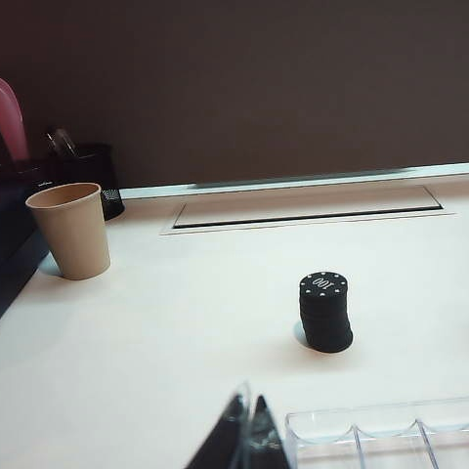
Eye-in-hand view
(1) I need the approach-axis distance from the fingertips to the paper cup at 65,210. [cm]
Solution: 34.3 centimetres.
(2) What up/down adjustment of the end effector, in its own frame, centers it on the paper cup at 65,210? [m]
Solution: Down by 0.118 metres.
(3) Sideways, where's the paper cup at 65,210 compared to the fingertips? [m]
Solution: Left by 0.223 metres.
